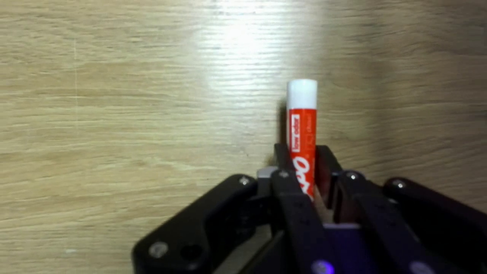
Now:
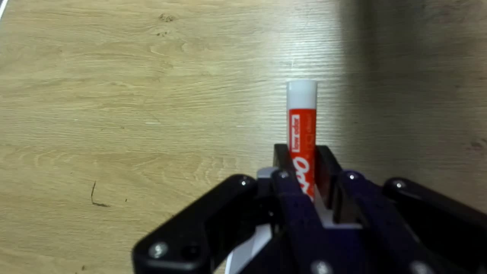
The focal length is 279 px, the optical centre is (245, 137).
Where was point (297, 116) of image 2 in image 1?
moved
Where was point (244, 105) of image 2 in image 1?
hidden
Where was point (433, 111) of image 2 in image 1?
out of view
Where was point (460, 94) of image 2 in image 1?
out of view
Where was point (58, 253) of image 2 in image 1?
out of view
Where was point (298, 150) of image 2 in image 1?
moved
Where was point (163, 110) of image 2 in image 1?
hidden
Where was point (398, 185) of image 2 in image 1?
on the gripper
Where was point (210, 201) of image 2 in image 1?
on the gripper
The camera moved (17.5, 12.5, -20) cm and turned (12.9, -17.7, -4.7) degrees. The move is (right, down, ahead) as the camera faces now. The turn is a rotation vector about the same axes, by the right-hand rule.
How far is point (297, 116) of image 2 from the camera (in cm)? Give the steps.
Same point in image 1: it moved, so can't triangulate
Depth by eye ≈ 16.9 cm
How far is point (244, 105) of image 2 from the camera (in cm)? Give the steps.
Same point in image 1: hidden, so can't triangulate
Depth by eye ≈ 34.4 cm
